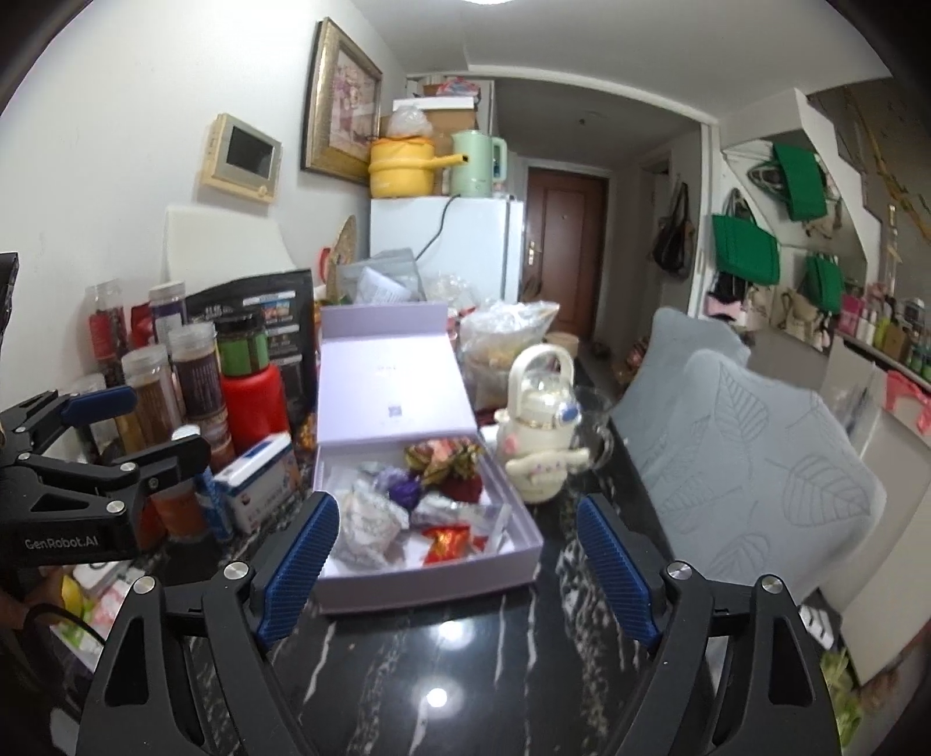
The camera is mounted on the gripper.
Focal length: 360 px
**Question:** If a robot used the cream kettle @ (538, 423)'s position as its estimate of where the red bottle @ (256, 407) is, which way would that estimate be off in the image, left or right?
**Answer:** right

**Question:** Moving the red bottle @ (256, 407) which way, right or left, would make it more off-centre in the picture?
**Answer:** left

